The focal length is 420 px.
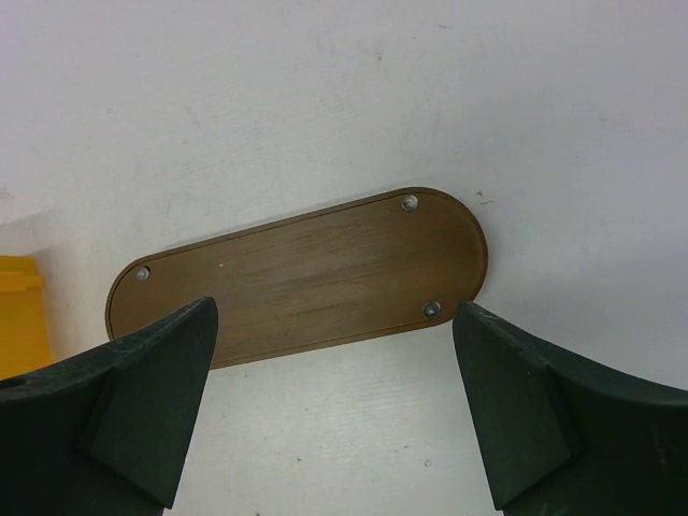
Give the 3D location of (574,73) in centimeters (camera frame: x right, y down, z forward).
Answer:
(17.1, -13.4, 30.7)

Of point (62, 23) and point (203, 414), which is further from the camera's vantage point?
point (62, 23)

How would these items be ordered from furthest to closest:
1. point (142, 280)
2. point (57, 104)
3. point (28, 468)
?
point (57, 104), point (142, 280), point (28, 468)

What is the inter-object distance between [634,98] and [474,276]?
173mm

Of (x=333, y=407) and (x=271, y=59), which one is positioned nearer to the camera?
(x=333, y=407)

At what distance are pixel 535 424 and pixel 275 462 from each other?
0.303 m

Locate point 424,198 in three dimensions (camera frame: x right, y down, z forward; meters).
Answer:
(0.058, -0.041, 0.299)

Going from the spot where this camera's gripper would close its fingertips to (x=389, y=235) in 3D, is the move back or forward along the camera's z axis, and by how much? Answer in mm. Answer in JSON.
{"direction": "forward", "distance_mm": 154}

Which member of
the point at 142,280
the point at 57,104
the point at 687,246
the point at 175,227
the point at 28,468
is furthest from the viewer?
the point at 57,104

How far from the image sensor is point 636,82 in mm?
299

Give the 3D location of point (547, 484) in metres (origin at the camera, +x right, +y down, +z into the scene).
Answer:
(0.041, 0.045, 0.083)

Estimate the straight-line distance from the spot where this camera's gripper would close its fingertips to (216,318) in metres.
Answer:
0.044

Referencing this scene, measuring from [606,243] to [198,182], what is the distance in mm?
325

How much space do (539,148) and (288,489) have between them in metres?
0.329

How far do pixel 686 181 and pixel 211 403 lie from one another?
0.396m

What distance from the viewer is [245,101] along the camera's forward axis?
0.359 meters

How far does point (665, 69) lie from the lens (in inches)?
11.63

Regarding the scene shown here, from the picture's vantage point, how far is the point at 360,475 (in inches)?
12.93

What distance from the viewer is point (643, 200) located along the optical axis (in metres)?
0.295

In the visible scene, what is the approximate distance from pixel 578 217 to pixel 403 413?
0.194m

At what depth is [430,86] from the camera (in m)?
0.328

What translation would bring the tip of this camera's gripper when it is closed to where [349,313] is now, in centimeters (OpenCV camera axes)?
(0.9, 2.3, 15.9)

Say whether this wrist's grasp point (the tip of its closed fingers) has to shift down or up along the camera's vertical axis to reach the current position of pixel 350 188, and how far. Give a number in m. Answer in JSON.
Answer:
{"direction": "up", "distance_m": 0.073}

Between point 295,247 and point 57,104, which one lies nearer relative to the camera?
point 295,247

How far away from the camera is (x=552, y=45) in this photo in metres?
0.311

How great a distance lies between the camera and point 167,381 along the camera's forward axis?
0.347 ft

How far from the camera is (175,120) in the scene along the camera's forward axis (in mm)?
372
